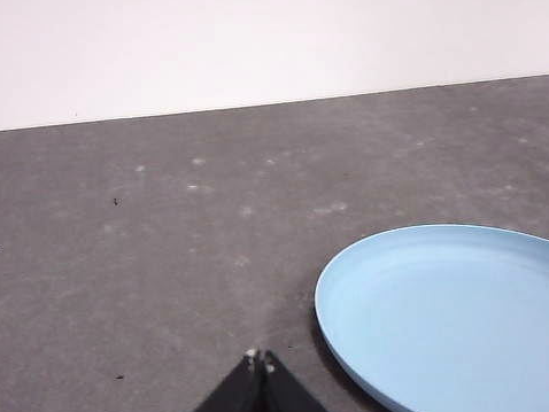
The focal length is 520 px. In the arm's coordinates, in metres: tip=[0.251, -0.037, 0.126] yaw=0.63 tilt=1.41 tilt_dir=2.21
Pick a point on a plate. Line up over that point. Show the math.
Plate: at (470, 333)
Where the gripper would land: below the image
Error right in the image ≈ 0.124 m
Error up in the image ≈ 0.155 m
Image right, in the arm's axes = (cos(yaw), sin(yaw)) = (cos(0.63), sin(0.63)) = (0.808, 0.589)
Image up, in the arm's axes = (-sin(yaw), cos(yaw)) = (-0.589, 0.808)
Move = error right * image right + error up * image up = 0.124 * (0.808, 0.589) + 0.155 * (-0.589, 0.808) = (0.009, 0.198) m
Target = tip + move = (0.251, -0.037) + (0.009, 0.198) = (0.260, 0.161) m
Length of the move = sqrt(0.009^2 + 0.198^2) = 0.198 m
Already lined up (within 0.02 m)? 0.198 >= 0.02, so no
